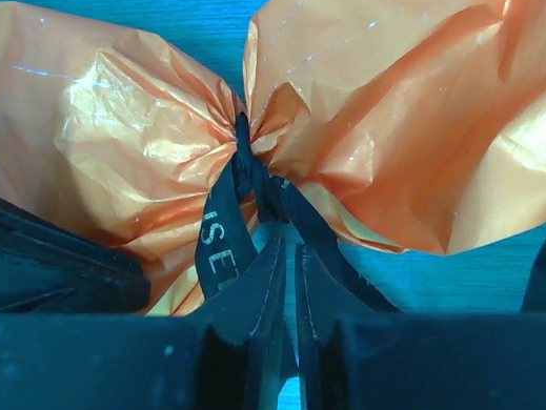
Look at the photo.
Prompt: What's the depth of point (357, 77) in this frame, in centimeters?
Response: 14.7

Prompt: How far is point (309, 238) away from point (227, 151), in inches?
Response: 1.8

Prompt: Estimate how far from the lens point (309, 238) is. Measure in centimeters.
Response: 15.3

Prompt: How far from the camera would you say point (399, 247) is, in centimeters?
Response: 16.9

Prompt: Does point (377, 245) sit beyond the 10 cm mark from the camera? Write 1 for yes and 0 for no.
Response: 1

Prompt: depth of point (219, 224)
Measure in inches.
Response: 5.9

